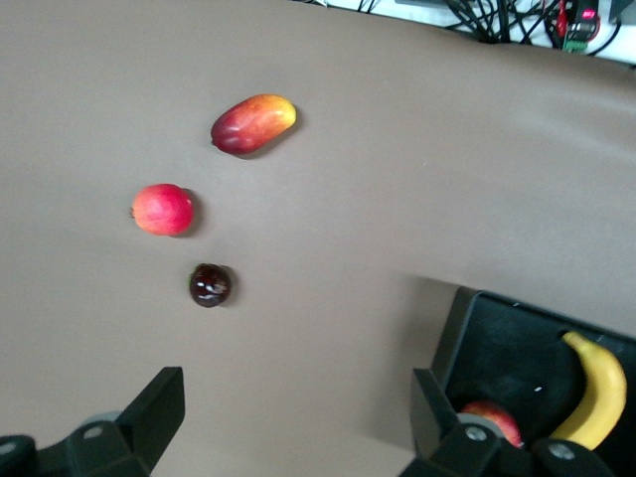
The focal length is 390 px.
Estimate the real-world distance between the point at column 516, row 95 and the point at column 596, row 60. Reply in plain English.
=> Around 114mm.
What's the distance from my viewpoint to the box? Reply in plain English.
=> Estimated at 544mm.
From this vantage point, how far off is the point at column 120, row 456? Reply in plain English.
=> Roughly 89mm.
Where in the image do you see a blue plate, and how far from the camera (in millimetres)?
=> I can't find the blue plate in this picture.
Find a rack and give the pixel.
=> I don't see a rack.
